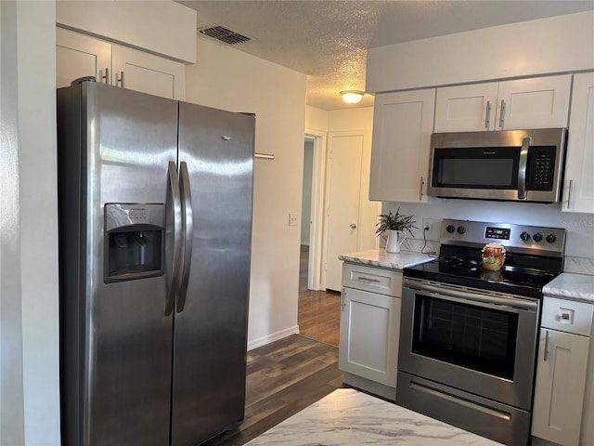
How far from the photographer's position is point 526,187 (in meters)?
2.58

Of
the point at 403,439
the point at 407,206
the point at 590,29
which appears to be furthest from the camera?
the point at 407,206

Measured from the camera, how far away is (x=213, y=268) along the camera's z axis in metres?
2.25

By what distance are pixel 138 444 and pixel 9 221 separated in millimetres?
1135

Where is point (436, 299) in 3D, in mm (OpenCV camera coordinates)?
(832, 456, 2627)

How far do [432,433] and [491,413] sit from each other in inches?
71.6

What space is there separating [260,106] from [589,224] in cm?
246

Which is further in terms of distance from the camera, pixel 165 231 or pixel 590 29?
pixel 590 29

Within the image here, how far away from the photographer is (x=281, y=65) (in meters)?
3.72

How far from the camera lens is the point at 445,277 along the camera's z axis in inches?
101

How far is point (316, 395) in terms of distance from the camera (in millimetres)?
2996

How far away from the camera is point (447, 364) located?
259cm

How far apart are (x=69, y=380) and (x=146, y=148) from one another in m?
1.05

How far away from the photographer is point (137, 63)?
2.46 meters

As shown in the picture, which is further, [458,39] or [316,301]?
[316,301]

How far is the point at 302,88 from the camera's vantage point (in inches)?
157

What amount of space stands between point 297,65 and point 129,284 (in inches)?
97.6

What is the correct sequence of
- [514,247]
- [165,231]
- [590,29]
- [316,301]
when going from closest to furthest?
[165,231], [590,29], [514,247], [316,301]

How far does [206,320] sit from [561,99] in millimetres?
2333

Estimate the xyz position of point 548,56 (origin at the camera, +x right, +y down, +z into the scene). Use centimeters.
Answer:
(145, -96, 254)

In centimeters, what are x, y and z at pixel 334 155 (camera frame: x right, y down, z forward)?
(48, -86, 563)

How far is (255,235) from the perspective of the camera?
3.66m

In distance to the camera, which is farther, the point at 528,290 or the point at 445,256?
the point at 445,256
